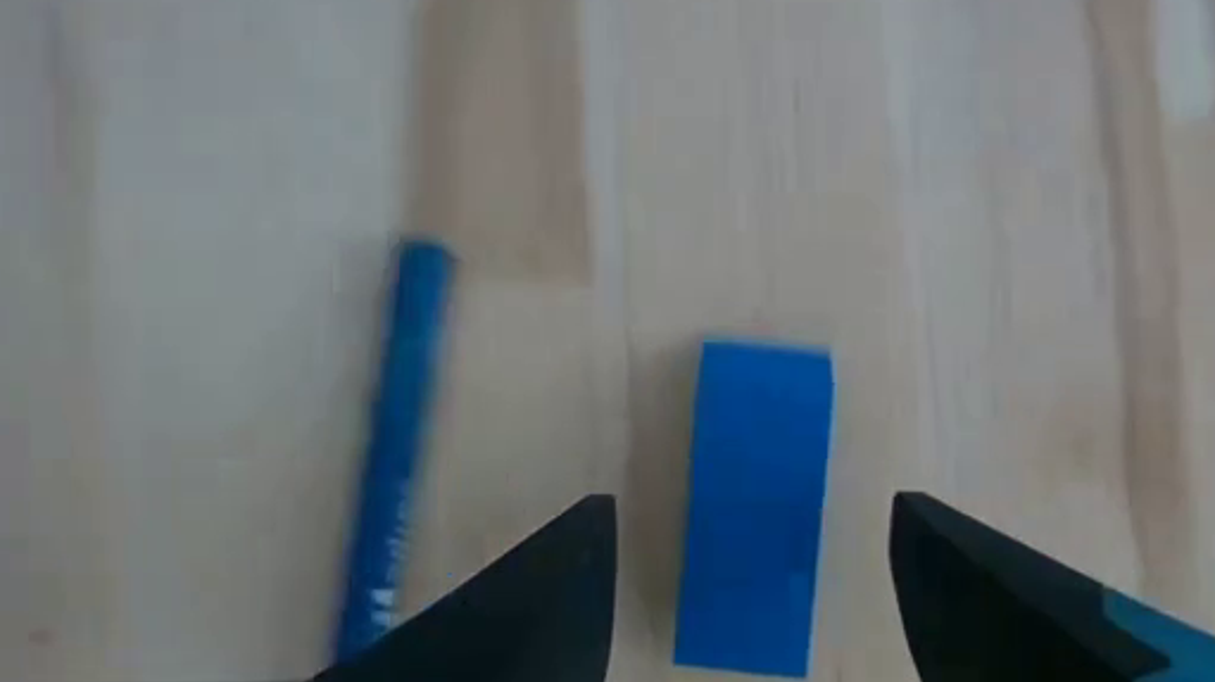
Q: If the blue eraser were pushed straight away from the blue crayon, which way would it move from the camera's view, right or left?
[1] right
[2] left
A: [1]
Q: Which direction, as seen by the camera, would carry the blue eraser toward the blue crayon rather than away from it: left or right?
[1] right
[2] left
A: [2]
